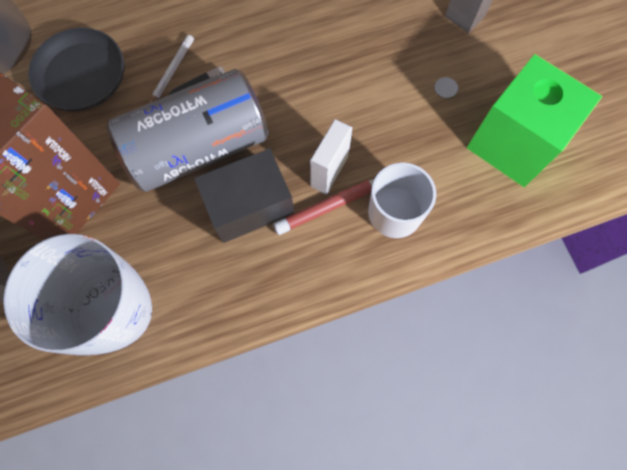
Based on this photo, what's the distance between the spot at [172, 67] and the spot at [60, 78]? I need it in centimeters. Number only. 11
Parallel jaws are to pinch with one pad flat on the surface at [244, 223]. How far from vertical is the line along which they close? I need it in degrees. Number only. 90
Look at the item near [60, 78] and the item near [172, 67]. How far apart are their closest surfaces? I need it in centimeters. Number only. 3
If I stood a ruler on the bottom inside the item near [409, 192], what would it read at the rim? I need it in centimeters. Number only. 5
